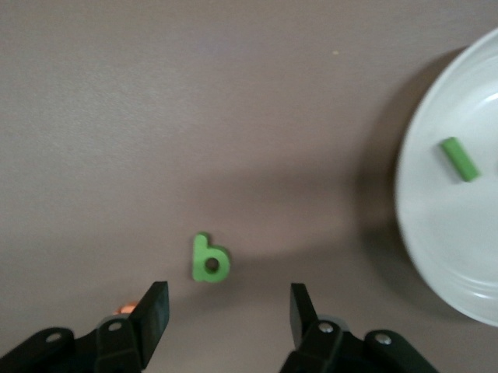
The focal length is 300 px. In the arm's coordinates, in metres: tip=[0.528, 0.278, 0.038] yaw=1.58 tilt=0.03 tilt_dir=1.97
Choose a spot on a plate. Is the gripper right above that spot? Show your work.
Plate: pixel (447, 214)
Where the gripper would land: (233, 266)
Offset right in the image ≈ 0.146 m
Offset up in the image ≈ 0.036 m
Image right, in the arm's axes = (cos(yaw), sin(yaw)) = (cos(1.58), sin(1.58)) = (-0.009, 1.000)
Image up, in the arm's axes = (-sin(yaw), cos(yaw)) = (-1.000, -0.009)
Move = offset right * image right + offset up * image up = 0.146 * (-0.009, 1.000) + 0.036 * (-1.000, -0.009) = (-0.037, 0.146) m
Target = tip + move = (0.528, 0.278) + (-0.037, 0.146) = (0.491, 0.424) m
Length of the move = sqrt((-0.037)^2 + 0.146^2) = 0.151 m
Lined up (within 0.02 m)? 0.151 >= 0.02, so no
